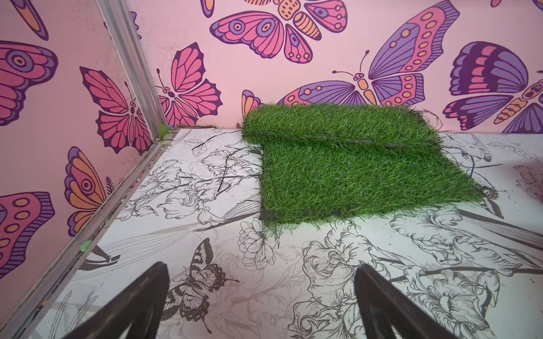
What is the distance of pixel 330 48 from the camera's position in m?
0.371

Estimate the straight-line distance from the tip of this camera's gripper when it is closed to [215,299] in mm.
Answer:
132

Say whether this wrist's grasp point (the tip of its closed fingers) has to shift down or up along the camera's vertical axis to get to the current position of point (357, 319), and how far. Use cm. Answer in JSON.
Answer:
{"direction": "down", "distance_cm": 8.3}

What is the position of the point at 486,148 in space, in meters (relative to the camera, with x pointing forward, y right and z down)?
(0.366, 0.431, -0.031)

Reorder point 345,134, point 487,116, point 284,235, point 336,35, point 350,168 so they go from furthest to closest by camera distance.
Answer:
point 487,116 → point 336,35 → point 345,134 → point 350,168 → point 284,235

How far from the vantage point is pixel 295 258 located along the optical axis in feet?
0.721

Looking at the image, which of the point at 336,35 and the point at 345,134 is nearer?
the point at 345,134

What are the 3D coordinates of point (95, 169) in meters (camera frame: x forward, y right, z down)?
(0.331, -0.289, 0.005)

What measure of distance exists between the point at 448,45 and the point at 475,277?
375 mm

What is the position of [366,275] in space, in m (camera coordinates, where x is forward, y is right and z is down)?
(0.084, 0.046, 0.045)

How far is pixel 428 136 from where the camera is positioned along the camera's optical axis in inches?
12.48

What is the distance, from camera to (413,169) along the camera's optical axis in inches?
12.24

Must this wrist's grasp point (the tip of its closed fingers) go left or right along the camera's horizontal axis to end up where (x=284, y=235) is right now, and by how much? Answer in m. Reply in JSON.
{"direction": "right", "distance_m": 0.028}

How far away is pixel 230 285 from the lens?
20.1cm

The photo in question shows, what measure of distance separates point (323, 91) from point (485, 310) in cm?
37.7

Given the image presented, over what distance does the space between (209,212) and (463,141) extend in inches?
20.08

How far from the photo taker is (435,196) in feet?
0.874

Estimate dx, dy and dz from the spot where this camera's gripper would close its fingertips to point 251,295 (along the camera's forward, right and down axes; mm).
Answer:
(98, -11, 73)

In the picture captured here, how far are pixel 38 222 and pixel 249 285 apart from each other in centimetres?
29.0

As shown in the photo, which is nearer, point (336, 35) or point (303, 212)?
point (303, 212)

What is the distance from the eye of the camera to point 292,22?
352 millimetres

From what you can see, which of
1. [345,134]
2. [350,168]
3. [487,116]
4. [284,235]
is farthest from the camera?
[487,116]

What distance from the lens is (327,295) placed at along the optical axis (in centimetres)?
19.2

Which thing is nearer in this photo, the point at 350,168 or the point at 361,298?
the point at 361,298

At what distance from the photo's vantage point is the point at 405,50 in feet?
1.193

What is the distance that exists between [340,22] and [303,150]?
0.755 ft

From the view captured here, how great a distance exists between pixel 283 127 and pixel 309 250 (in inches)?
8.27
